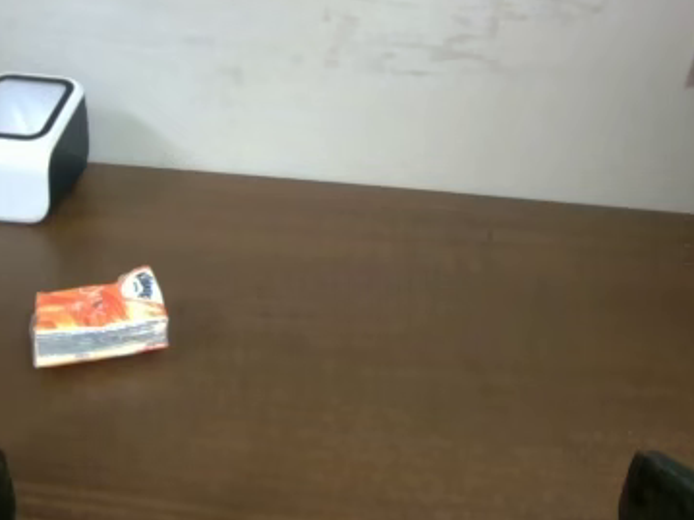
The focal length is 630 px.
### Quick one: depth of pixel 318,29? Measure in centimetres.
56.3 centimetres

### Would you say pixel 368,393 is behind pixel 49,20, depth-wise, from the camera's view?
nope

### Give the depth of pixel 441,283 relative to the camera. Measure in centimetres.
48.3 centimetres

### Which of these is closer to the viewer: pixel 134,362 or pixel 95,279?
pixel 134,362

